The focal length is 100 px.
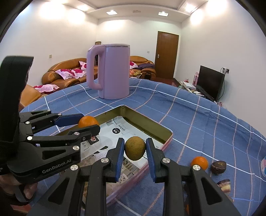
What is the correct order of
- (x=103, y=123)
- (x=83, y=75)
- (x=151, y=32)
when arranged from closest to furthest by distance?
(x=103, y=123) → (x=83, y=75) → (x=151, y=32)

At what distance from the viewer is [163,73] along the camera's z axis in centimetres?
396.8

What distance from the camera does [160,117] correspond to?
0.998 ft

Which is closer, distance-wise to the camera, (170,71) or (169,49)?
(169,49)

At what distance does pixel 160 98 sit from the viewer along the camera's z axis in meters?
0.375

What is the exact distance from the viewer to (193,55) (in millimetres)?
2116

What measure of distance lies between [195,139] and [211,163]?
8.2 centimetres

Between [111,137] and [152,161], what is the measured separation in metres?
0.162

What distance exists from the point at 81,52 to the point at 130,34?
206.8cm

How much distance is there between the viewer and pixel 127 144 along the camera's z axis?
10.9cm

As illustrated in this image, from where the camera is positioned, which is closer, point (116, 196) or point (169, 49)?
point (116, 196)

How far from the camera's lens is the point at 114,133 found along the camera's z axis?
23.5 cm

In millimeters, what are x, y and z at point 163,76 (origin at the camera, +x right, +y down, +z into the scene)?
(1273, -1628, 4035)

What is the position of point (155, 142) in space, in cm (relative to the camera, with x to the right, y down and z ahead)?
(4.8, 6.2, 21.6)

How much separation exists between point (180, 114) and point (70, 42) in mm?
3532

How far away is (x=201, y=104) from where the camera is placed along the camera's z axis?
0.995 ft

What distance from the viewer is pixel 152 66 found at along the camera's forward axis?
321.9cm

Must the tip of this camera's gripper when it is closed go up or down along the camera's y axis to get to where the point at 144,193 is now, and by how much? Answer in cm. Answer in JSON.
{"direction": "down", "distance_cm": 8.8}

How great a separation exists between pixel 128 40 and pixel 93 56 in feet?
13.645

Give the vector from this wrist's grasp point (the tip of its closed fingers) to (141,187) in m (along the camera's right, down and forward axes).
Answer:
(0.011, 0.083, 0.005)

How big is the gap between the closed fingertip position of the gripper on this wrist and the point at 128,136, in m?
0.103

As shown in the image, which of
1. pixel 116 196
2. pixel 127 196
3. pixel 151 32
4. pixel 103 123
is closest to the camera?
pixel 116 196

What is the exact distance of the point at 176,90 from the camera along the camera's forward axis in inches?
14.24

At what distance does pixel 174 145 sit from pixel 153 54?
13.874 feet

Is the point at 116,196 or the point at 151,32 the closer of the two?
the point at 116,196

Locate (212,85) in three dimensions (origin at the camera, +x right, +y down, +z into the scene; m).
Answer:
(1.252, -0.470, 1.238)

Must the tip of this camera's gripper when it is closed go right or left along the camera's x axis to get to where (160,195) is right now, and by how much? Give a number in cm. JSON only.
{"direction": "right", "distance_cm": 4.1}
